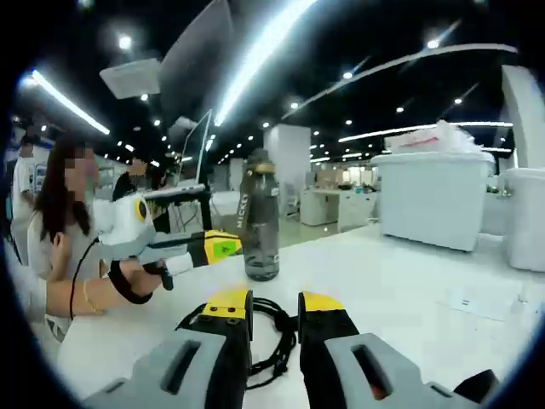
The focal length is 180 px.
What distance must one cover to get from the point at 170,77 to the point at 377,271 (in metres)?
1.065

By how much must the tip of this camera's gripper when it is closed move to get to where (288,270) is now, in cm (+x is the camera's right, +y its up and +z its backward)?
(0.5, -8.9, -25.2)

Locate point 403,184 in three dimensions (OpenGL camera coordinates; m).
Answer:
(0.383, 0.065, -0.468)

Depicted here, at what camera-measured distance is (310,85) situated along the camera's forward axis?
2.995 meters

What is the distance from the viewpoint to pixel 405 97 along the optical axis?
265.0 cm

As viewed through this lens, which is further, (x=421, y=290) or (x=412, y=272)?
(x=412, y=272)

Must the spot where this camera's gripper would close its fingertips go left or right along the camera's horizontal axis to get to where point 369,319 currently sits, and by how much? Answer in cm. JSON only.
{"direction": "right", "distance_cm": 11.3}

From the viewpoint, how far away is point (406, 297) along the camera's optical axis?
0.720 ft

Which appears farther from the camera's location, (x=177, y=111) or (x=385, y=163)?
(x=177, y=111)

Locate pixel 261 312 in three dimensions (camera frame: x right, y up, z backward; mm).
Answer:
(-29, -163, -239)

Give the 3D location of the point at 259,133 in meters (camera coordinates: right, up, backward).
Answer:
(-0.668, 2.225, -5.237)

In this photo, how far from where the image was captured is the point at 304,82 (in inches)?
113.86

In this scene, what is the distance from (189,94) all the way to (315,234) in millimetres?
3012

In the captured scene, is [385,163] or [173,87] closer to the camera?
[385,163]

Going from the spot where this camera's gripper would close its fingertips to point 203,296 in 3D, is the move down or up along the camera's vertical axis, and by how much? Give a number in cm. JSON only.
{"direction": "down", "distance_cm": 10.8}

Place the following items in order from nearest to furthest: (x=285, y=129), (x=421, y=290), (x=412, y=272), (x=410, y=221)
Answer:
(x=421, y=290) → (x=412, y=272) → (x=410, y=221) → (x=285, y=129)

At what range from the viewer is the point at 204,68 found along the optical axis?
45.3 centimetres

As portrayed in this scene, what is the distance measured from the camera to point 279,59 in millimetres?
2248

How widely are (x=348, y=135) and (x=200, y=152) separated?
5255mm

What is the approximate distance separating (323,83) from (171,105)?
3.210 meters

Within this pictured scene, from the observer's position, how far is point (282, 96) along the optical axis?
11.359ft

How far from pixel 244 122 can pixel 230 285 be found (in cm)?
509.5

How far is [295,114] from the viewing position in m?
4.320

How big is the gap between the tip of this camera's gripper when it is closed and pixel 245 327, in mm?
69

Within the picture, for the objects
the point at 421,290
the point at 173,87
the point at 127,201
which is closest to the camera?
the point at 127,201

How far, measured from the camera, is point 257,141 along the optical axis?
5265 mm

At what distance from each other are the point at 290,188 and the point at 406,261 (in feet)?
14.672
